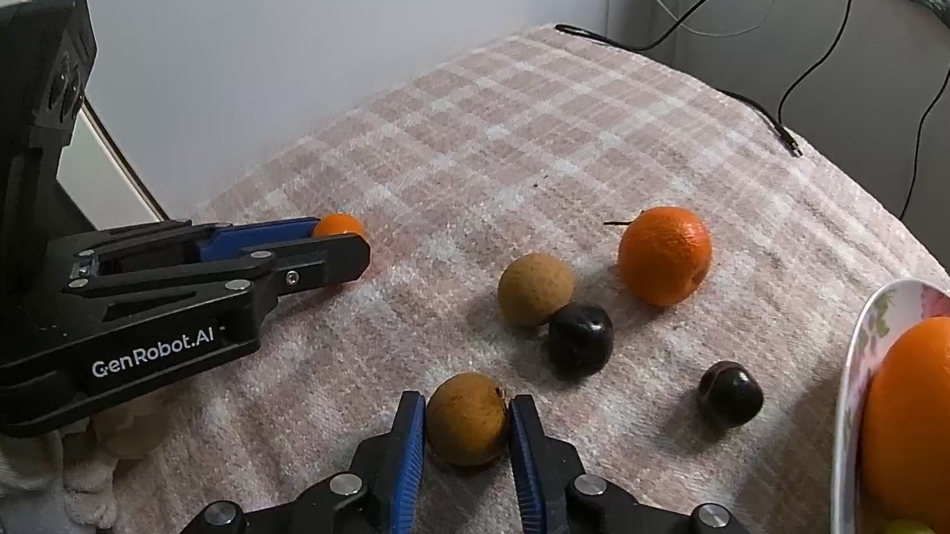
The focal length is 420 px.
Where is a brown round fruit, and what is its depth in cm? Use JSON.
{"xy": [468, 418], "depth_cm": 11.0}
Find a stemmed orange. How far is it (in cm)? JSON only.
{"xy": [665, 255], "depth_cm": 13.2}
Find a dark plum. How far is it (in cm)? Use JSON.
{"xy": [581, 339], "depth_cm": 12.9}
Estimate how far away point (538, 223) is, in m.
0.177
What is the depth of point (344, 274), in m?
0.155
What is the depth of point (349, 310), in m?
0.161
